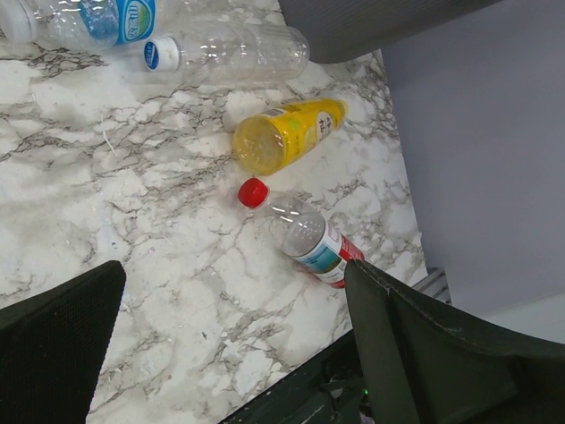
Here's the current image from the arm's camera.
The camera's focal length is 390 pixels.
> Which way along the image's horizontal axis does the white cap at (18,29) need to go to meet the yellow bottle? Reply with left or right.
Right
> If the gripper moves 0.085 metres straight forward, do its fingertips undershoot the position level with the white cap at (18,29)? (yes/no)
Yes
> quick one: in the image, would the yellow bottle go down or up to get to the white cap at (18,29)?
Up
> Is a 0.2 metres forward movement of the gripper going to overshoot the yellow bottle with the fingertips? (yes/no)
No
